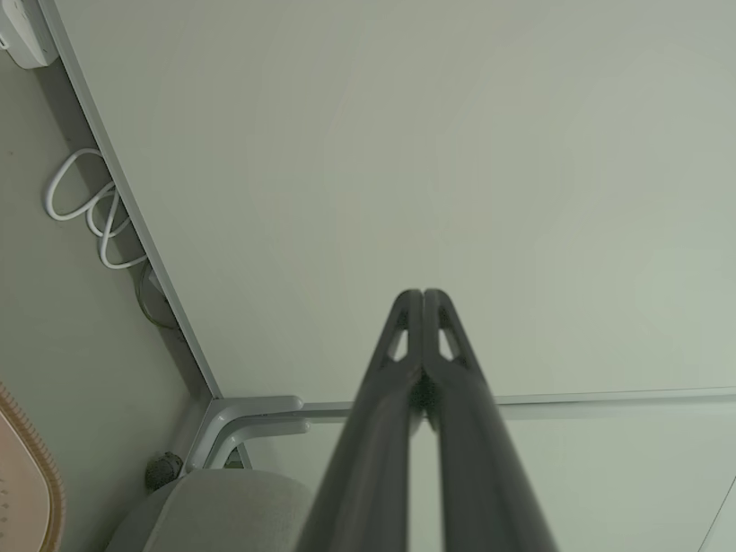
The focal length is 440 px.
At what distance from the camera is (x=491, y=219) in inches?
25.94

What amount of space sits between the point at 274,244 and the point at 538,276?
1.434 ft

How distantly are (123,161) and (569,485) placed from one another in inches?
43.62

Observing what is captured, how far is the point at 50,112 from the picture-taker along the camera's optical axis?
26.14 inches

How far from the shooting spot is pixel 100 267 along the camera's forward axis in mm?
754

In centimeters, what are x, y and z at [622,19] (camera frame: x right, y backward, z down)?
(30.9, -48.7, -31.6)

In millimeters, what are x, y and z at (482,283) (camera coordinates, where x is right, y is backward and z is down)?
(193, -726, 12)

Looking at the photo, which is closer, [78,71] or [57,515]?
[57,515]

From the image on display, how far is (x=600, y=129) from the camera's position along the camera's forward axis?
1.844 ft

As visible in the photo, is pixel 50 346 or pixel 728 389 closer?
pixel 50 346

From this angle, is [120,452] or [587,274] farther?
[120,452]

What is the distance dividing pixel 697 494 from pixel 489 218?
929 mm

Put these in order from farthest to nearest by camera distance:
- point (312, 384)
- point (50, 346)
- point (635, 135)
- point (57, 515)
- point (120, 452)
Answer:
point (312, 384), point (120, 452), point (50, 346), point (635, 135), point (57, 515)

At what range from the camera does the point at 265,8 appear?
1.773 ft

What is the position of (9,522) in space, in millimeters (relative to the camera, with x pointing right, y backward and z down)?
(-339, -448, 235)

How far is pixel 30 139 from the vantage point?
2.079 ft

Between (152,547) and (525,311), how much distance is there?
0.659 m

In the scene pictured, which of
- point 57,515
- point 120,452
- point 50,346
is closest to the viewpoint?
point 57,515

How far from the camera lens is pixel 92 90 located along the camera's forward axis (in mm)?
622

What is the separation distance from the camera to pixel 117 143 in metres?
0.662

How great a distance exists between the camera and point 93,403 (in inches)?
28.55

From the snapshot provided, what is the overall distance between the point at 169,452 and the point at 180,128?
0.575m

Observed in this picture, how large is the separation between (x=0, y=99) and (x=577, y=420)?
3.506 feet
